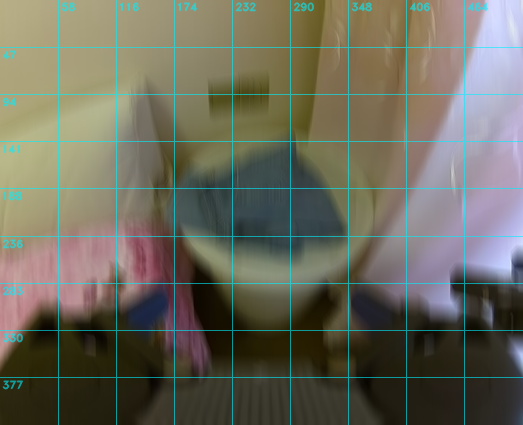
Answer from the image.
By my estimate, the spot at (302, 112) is 85.1 centimetres from the camera.
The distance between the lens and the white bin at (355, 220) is 63.9 centimetres.
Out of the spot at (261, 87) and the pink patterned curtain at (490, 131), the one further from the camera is the spot at (261, 87).
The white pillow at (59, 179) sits 51.9 centimetres from the camera.
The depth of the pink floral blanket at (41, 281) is 51.6 centimetres.
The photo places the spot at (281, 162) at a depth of 60.7 centimetres.
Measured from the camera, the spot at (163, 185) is 76.0 centimetres away.
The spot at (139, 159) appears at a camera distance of 62.7 centimetres.
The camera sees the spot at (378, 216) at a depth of 63.6 centimetres.
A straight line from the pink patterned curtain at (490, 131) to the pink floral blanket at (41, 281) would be 93.0 centimetres long.
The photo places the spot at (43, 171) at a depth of 49.7 centimetres.
